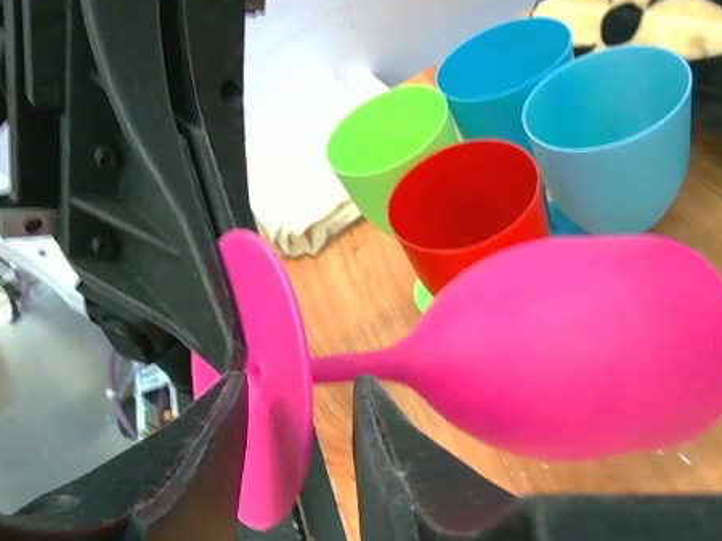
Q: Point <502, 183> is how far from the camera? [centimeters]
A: I'd estimate 36.5 centimeters.
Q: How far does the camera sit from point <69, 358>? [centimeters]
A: Close to 66.0 centimeters.
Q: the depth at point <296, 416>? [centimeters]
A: Approximately 14.3 centimeters.
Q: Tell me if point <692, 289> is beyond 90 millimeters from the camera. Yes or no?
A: yes
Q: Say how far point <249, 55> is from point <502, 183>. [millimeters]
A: Looks like 450 millimeters.
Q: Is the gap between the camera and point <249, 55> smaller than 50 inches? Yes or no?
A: yes
